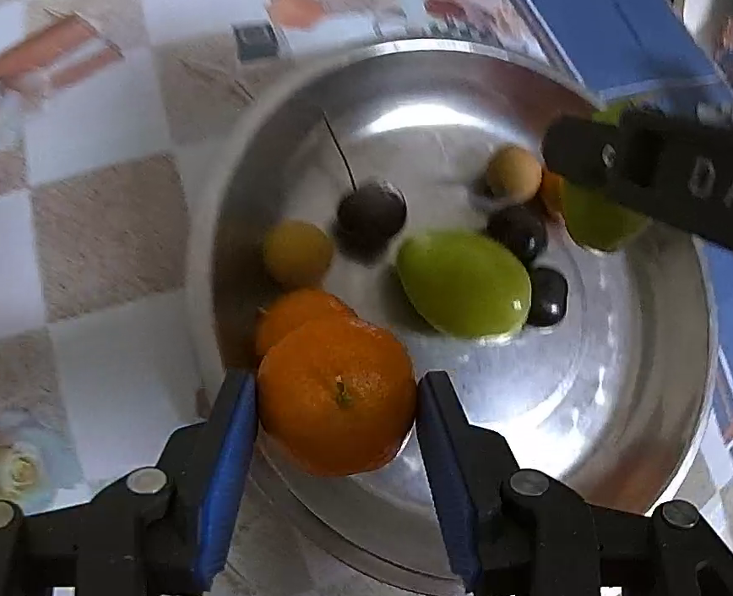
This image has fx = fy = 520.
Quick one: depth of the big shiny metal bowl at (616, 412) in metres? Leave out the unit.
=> 0.221
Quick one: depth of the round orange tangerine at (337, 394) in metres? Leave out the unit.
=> 0.107
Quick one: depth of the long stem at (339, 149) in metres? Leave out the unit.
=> 0.212
